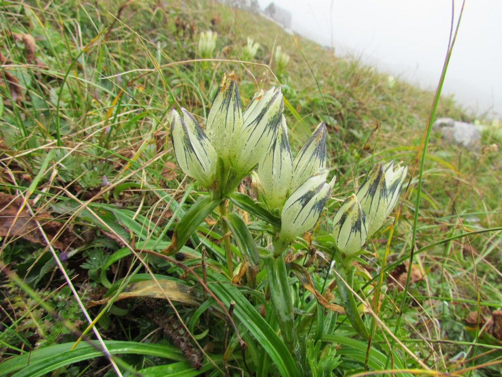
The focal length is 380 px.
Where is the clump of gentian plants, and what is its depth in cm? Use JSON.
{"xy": [275, 193], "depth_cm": 19.7}
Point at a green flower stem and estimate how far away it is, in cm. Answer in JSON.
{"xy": [281, 298], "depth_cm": 18.2}
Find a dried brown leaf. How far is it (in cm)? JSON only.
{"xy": [157, 292], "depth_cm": 21.5}
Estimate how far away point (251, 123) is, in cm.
18.4
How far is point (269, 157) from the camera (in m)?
0.19
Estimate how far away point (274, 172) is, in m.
0.19
